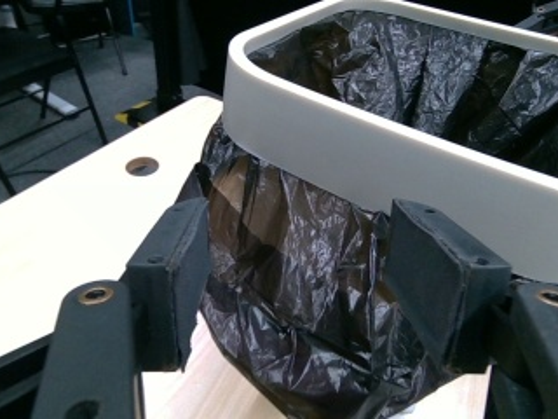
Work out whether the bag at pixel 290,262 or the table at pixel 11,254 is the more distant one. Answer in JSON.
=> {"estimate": "table"}
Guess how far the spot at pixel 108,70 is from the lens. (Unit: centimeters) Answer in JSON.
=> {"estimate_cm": 218.0}
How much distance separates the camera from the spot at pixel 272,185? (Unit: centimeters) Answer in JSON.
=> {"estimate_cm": 15.7}
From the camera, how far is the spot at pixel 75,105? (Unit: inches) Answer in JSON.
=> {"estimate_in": 72.3}
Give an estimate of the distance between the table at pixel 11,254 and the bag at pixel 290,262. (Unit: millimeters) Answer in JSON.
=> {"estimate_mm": 430}
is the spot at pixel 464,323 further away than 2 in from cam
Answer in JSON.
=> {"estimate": true}
